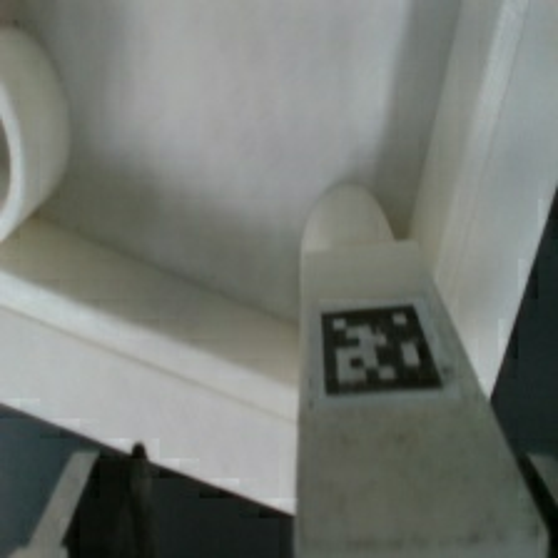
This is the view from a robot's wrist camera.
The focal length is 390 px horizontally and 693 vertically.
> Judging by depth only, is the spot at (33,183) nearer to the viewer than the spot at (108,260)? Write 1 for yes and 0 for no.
1
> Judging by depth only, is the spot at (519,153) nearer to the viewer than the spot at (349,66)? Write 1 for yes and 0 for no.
1
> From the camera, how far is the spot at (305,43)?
approximately 12.7 cm
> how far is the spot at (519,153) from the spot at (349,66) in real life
approximately 5.1 cm
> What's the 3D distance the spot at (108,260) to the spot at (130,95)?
approximately 3.3 cm
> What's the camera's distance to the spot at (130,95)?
approximately 13.1 cm
